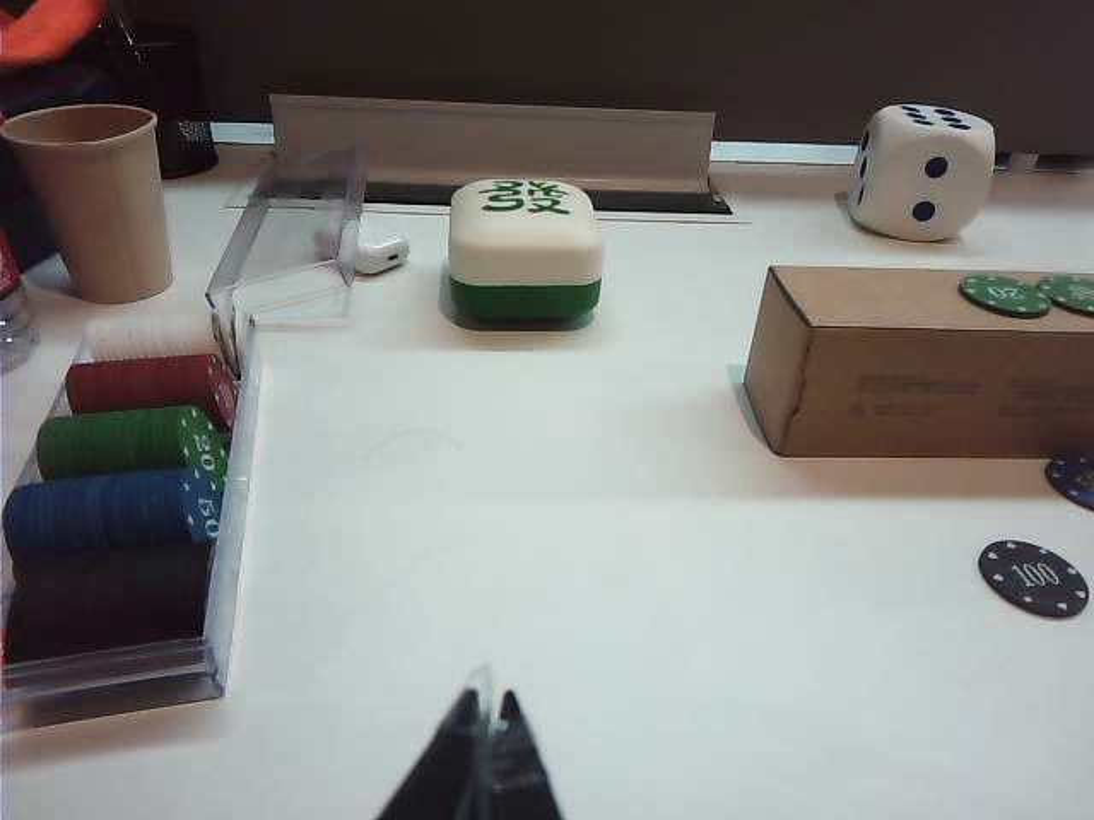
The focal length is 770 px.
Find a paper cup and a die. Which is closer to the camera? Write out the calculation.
Paper cup: at (91, 195), depth: about 40.8 cm
Die: at (922, 168), depth: about 56.2 cm
Depths: 40.8 < 56.2
Answer: paper cup
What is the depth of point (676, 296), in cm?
49.5
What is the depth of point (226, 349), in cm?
35.6
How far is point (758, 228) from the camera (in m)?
0.600
